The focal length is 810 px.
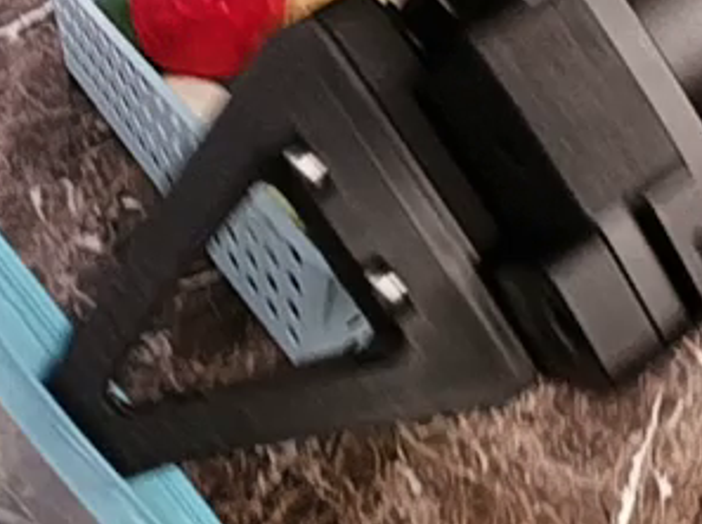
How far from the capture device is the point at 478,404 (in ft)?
0.386

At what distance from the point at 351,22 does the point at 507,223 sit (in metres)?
0.037

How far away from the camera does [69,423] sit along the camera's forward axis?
0.128m

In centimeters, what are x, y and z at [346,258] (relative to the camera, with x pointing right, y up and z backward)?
(-0.1, 0.1, -12.2)

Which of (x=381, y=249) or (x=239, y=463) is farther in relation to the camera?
(x=239, y=463)

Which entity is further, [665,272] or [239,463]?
[239,463]

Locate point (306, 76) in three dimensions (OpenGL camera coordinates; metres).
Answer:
(-0.006, 0.027, -0.115)

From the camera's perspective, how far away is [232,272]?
34.4cm

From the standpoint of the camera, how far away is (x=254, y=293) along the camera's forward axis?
32.9 centimetres

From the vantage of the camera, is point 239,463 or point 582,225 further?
point 239,463

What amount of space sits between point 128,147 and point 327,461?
20.4cm

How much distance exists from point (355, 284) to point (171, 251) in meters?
0.029

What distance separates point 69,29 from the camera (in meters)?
0.410

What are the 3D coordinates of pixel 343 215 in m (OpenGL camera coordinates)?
(-0.001, 0.007, -0.119)

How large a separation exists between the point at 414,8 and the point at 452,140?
0.073 feet

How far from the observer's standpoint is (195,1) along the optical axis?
34.0cm

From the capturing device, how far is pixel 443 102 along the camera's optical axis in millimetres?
111

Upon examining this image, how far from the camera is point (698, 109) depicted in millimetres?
121

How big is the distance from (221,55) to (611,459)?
247mm

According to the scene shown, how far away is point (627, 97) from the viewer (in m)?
0.097

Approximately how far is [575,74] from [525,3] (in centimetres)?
1.1
